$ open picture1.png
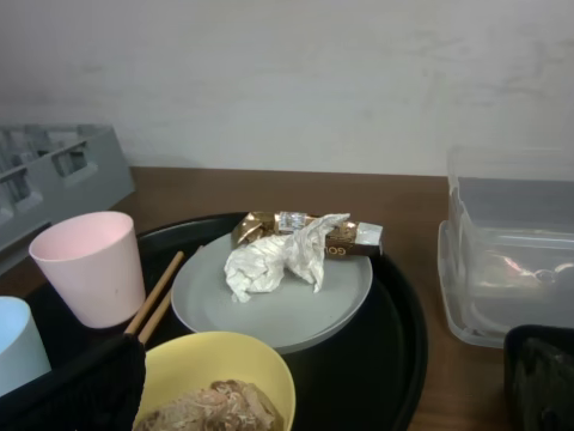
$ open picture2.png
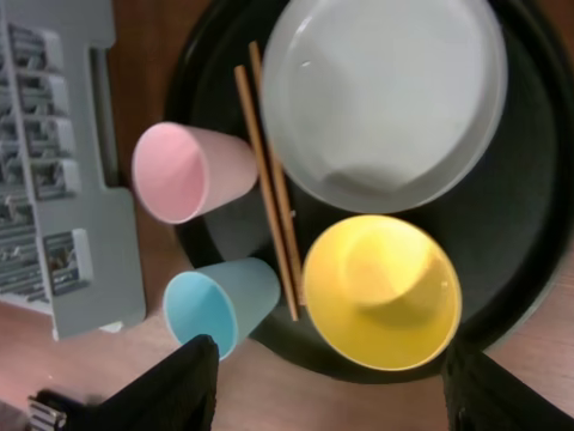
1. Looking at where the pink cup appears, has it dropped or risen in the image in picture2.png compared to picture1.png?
risen
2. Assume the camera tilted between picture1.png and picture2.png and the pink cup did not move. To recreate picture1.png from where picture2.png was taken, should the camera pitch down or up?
up
